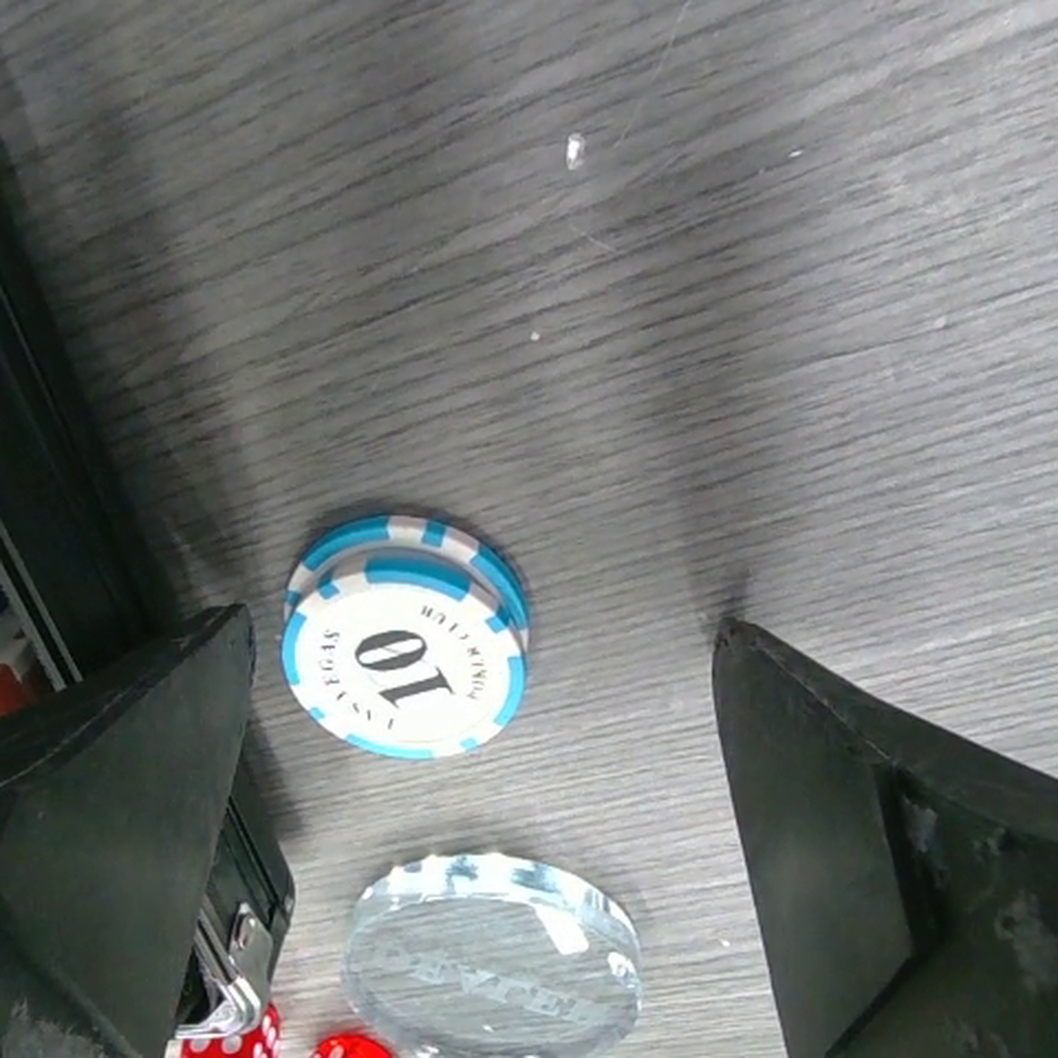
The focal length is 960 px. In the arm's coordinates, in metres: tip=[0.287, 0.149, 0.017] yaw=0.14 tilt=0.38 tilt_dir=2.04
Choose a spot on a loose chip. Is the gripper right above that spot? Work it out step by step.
Loose chip: at (404, 666)
Where the gripper would land: (475, 636)
Offset right in the image ≈ -0.011 m
Offset up in the image ≈ -0.007 m
Image right, in the arm's axes = (cos(yaw), sin(yaw)) = (cos(0.14), sin(0.14)) = (0.990, 0.140)
Image up, in the arm's axes = (-sin(yaw), cos(yaw)) = (-0.140, 0.990)
Move = offset right * image right + offset up * image up = -0.011 * (0.990, 0.140) + (-0.007) * (-0.140, 0.990) = (-0.010, -0.008) m
New position = tip + move = (0.287, 0.149) + (-0.010, -0.008) = (0.277, 0.141) m
Length of the move = sqrt((-0.010)^2 + (-0.008)^2) = 0.013 m
Lined up (within 0.02 m)? 0.013 < 0.02, so yes
